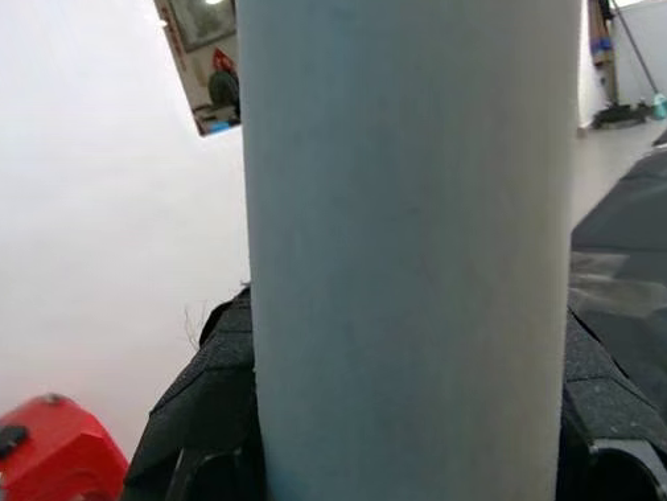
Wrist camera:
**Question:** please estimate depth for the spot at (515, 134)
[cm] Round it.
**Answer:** 7 centimetres.

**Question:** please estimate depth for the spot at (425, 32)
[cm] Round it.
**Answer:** 7 centimetres.

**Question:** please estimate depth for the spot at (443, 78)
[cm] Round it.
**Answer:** 7 centimetres.

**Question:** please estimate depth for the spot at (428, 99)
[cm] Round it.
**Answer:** 7 centimetres.

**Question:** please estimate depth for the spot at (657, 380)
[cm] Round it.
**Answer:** 44 centimetres.

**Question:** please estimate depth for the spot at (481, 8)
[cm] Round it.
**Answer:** 7 centimetres.

